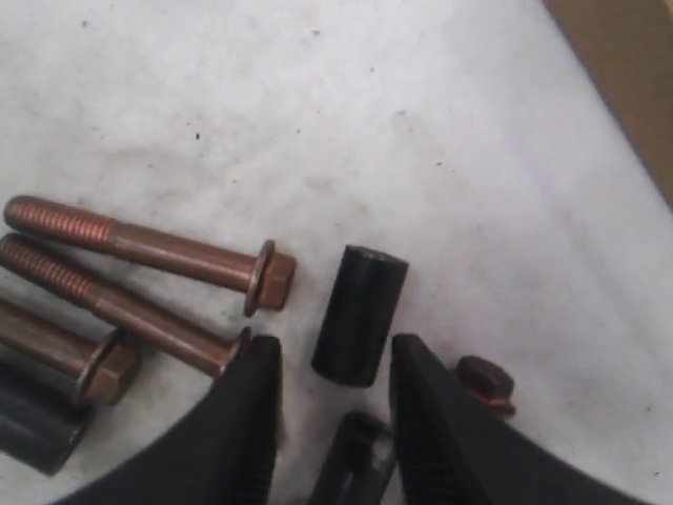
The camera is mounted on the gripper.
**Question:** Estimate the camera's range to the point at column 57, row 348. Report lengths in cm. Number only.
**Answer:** 12.7

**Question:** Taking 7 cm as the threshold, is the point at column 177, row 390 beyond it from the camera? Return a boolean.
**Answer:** True

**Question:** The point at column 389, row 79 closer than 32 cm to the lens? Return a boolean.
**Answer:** True

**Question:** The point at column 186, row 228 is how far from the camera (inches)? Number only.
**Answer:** 5.5

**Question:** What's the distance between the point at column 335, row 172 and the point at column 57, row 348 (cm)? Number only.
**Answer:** 8.4

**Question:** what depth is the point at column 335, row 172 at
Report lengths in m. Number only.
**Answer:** 0.143

